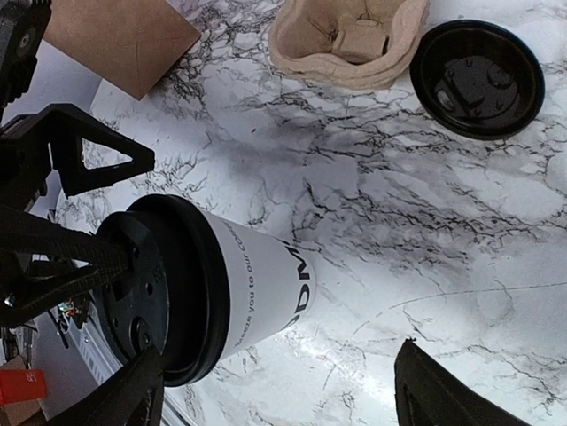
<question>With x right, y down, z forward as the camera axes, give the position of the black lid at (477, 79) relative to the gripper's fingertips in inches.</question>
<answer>5.3, -5.5, 2.7</answer>
